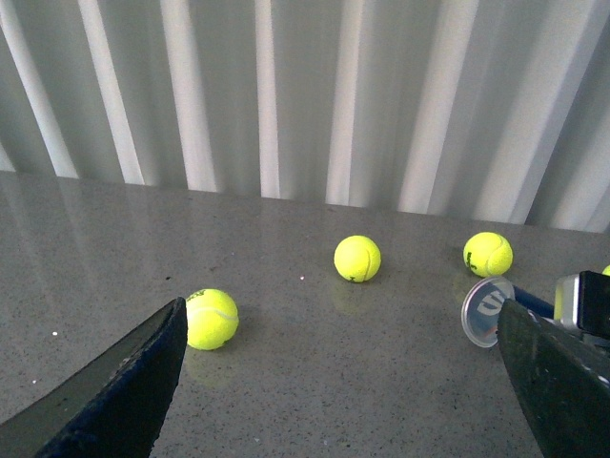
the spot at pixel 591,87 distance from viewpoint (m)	0.61
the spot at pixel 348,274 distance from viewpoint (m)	0.54
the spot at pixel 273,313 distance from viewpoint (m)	0.49
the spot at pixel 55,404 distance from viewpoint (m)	0.06
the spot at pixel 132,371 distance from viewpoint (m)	0.07
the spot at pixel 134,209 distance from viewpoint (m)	0.71
